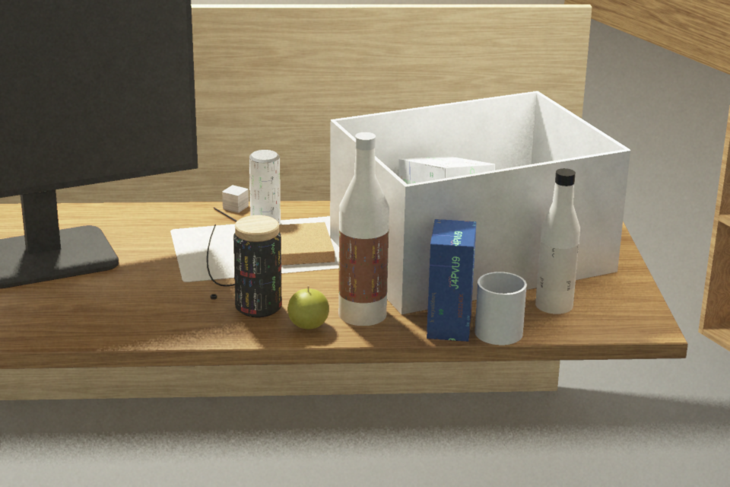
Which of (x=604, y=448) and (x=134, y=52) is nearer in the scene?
(x=134, y=52)

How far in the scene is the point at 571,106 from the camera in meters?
2.876

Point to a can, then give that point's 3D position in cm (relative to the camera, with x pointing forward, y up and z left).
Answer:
(265,184), at (239.9, 10.3, 17.4)

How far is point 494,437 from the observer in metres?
3.006

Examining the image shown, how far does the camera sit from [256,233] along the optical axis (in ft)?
6.858

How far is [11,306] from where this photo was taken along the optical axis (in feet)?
7.141

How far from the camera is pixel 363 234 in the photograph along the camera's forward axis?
2.069 meters

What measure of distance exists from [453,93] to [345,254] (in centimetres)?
84.8

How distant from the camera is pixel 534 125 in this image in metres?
2.485

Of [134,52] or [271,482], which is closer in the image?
[134,52]

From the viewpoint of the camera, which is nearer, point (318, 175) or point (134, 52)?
point (134, 52)

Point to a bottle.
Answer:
(363, 241)

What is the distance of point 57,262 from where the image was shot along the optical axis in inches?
90.27

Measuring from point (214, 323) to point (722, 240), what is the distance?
5.338ft

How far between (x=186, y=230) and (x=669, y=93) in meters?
3.004

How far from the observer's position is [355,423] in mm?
3048

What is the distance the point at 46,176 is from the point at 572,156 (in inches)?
35.08

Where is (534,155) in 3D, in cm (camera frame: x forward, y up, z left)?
(250.1, 16.0, -30.9)

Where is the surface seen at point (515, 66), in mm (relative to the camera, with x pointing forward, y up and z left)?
(2831, 364, -309)
